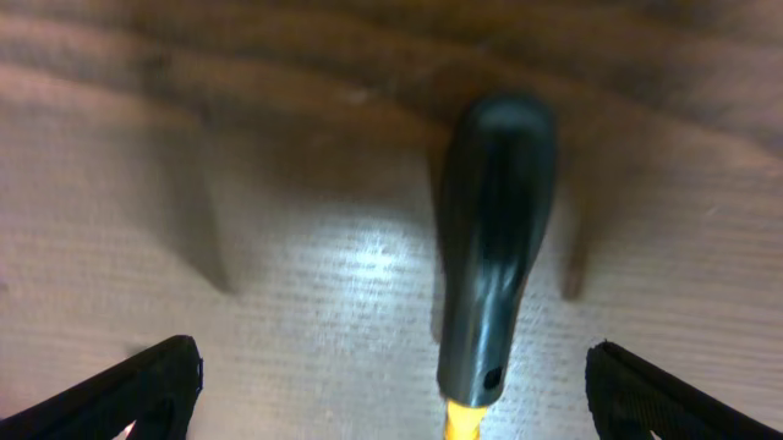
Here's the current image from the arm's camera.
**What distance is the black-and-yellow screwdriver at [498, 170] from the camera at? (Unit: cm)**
8.0 cm

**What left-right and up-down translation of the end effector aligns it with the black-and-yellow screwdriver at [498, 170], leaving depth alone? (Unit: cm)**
right 2.2 cm and up 4.6 cm

